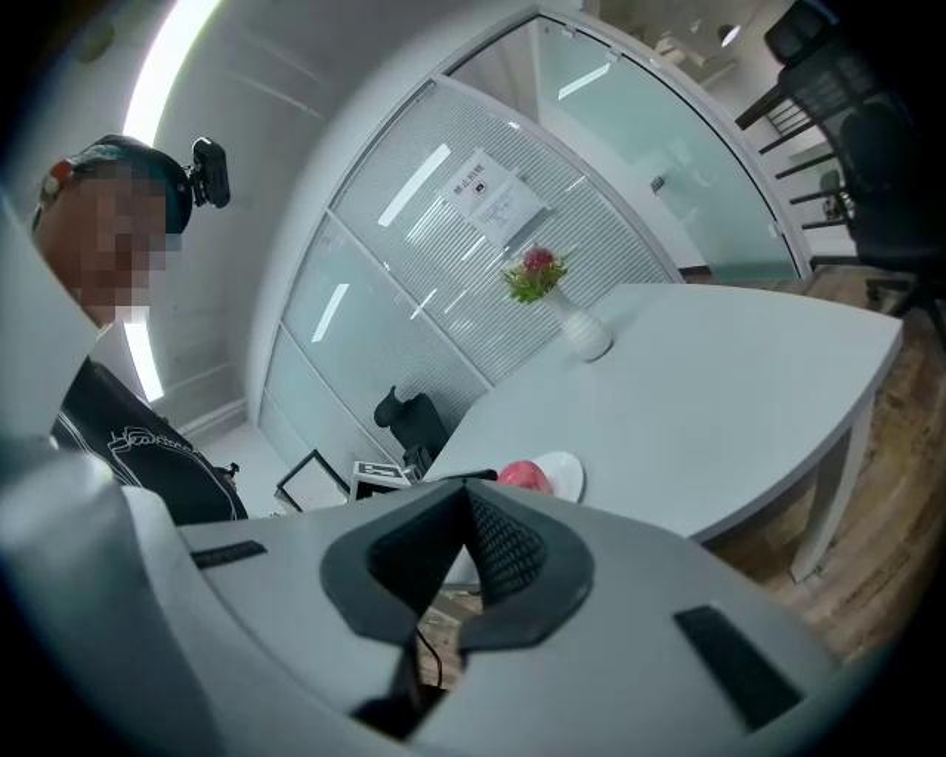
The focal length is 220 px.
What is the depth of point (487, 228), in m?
1.00
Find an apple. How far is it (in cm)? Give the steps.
Location: (522, 475)
Endpoints: (501, 469), (548, 479)
Apparent size = sqrt((548 - 501)^2 + (479 - 469)^2) = 48 px
Real size: about 6.3 cm
Depth = focal length * real size / apparent size = 220 * 6.3 / 48 = 28.9 cm
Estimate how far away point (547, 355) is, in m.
0.89
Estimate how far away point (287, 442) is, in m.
2.40
